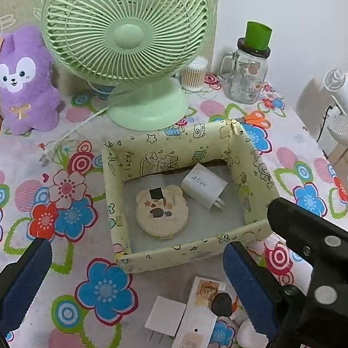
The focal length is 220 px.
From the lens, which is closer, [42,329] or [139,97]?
[42,329]

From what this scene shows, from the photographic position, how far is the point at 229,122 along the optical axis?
0.310 meters

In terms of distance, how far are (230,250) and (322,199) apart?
1.214ft

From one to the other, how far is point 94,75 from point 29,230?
0.263 metres

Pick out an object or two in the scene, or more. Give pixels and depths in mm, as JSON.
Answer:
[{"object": "purple plush", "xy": [22, 80], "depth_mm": 317}, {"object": "round bear-shaped compact", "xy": [162, 212], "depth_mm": 313}, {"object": "green fan", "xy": [129, 44], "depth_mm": 230}, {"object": "flat white card box", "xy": [197, 324], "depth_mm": 233}, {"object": "white square charger", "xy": [164, 317], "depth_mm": 234}, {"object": "yellow-green fabric bin", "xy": [166, 150], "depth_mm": 310}]

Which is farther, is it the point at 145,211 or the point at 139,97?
the point at 139,97

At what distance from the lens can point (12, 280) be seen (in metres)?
0.063

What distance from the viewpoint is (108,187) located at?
0.244 meters

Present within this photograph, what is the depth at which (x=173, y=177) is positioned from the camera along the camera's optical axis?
359 mm

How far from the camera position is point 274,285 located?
0.247 feet

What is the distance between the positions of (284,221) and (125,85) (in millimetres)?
304

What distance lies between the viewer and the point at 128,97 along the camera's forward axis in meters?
0.423

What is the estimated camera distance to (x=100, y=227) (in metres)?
0.312

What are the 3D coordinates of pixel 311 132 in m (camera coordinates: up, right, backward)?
(0.215, 0.733, -1.004)

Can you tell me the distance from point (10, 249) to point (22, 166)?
16.5cm

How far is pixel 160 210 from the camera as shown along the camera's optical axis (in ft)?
1.032

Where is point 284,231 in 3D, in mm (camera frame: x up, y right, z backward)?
(-28, 56, -100)

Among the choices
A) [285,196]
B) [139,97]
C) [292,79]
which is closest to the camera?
[285,196]
